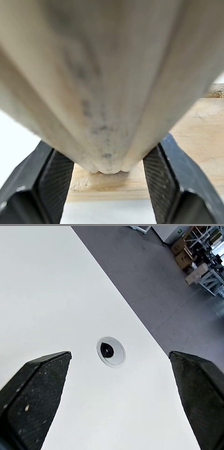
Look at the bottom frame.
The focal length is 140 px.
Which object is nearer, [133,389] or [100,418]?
[100,418]

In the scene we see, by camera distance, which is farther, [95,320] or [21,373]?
[95,320]

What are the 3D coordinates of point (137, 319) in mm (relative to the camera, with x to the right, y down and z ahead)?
(57, -42, 315)

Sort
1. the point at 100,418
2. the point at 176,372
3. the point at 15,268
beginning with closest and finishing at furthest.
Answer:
the point at 176,372
the point at 100,418
the point at 15,268

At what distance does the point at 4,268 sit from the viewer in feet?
0.673

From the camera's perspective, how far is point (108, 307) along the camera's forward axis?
0.286 m

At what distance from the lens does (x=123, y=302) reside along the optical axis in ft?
1.041

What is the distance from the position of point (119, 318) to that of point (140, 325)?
56 millimetres

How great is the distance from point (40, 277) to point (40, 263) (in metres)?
0.034

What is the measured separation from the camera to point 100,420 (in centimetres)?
17.1

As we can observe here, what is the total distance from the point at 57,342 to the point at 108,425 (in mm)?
126

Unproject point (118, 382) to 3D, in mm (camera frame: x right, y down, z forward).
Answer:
(10, 68, 213)

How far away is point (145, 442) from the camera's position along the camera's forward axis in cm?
18.7

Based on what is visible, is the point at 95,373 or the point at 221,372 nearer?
the point at 221,372

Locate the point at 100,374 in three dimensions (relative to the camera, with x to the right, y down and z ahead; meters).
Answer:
(-0.017, 0.053, 0.202)

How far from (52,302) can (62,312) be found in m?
0.020

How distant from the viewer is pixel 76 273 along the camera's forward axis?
0.283 meters

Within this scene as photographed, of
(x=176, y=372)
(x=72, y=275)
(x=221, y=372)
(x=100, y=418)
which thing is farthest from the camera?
(x=72, y=275)

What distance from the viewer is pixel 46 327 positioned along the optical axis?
0.195m

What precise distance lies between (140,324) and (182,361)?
0.238 m

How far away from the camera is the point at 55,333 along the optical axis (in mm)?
198

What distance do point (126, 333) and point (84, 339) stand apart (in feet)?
0.298

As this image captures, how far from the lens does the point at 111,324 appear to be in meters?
0.267
